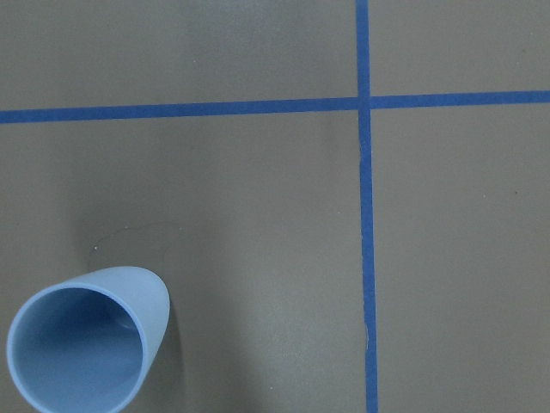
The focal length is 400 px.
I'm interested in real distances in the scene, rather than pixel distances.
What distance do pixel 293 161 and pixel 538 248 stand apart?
0.760 feet

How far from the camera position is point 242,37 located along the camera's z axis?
0.327 m

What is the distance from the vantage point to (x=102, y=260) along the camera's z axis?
32.9cm

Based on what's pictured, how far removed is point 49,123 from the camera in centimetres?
32.0

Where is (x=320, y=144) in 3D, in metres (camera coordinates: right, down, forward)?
(0.039, -0.052, 0.335)

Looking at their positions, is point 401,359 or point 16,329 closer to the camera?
point 16,329

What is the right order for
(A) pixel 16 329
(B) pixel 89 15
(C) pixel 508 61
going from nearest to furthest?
(A) pixel 16 329
(B) pixel 89 15
(C) pixel 508 61

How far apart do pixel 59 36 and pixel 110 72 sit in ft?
0.159

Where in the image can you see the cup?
[87, 354]

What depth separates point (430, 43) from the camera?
13.25 inches

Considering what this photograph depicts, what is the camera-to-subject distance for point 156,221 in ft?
1.083

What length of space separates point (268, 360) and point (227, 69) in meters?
0.249

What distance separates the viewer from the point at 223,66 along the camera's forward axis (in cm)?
32.7

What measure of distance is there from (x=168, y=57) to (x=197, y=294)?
0.198 metres

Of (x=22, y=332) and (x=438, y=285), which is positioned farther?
(x=438, y=285)

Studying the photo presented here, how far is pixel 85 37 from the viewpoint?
1.045 feet

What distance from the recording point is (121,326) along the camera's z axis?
32.9 centimetres

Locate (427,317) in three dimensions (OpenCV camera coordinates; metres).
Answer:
(0.134, 0.099, 0.349)
